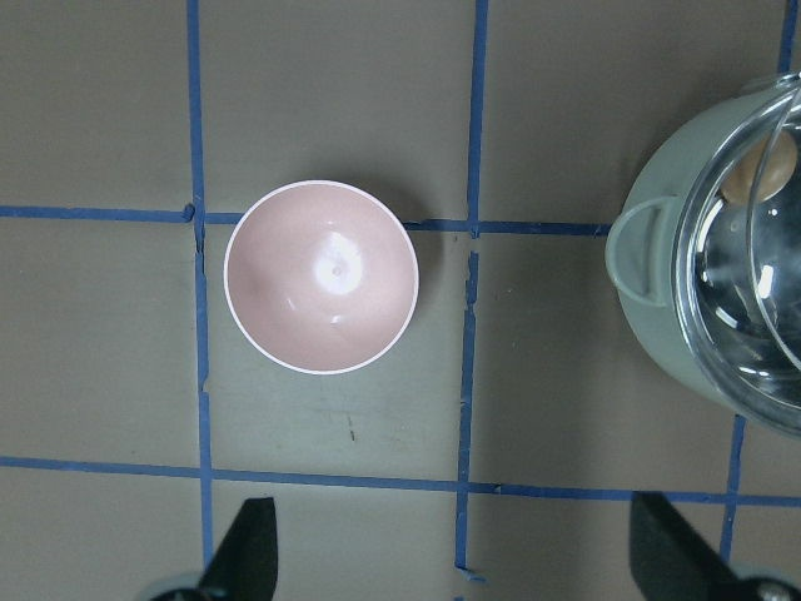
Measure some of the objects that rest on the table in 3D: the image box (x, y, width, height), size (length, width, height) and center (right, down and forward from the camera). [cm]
pink bowl: [224, 180, 195, 194]; [14.9, 14.0, 7.5]; [-5.9, -2.0, 47.8] cm

